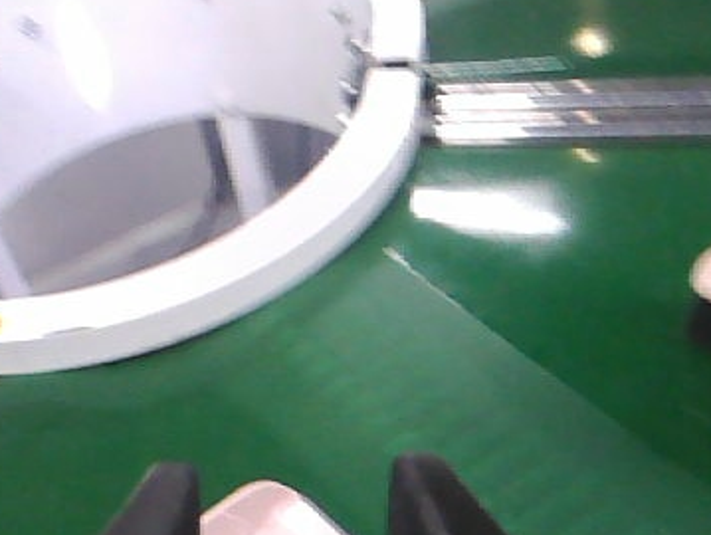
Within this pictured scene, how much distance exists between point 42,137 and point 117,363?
55.7 cm

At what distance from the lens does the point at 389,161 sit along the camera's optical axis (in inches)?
28.29

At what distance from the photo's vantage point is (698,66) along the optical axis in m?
0.821

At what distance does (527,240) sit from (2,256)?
24.68 inches

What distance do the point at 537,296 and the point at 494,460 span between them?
13.4 centimetres

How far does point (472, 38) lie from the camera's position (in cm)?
89.8

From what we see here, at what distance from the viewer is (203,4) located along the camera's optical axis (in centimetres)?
109.7

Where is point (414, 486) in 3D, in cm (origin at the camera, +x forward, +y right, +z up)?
(11.5, 0.7, -2.6)

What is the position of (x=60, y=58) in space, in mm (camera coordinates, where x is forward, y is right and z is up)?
(1096, -335, 237)

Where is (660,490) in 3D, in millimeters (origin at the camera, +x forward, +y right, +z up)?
(530, 161, -118)

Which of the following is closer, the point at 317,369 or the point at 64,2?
the point at 317,369

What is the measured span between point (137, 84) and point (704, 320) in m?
0.743

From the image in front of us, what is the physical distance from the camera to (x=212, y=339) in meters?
0.646

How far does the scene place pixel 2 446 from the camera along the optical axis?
600 millimetres

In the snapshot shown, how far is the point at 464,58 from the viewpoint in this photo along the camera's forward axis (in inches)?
34.50

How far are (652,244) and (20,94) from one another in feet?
2.387

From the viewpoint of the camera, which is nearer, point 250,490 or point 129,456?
point 250,490

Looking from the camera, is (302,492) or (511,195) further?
(511,195)

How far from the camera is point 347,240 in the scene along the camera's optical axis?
0.695 meters

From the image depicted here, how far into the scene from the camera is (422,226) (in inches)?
27.96

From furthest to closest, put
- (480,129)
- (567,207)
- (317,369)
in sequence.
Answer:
(480,129), (567,207), (317,369)

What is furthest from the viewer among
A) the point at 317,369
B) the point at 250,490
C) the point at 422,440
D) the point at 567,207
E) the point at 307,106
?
the point at 307,106

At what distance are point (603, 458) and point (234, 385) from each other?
22.5 cm
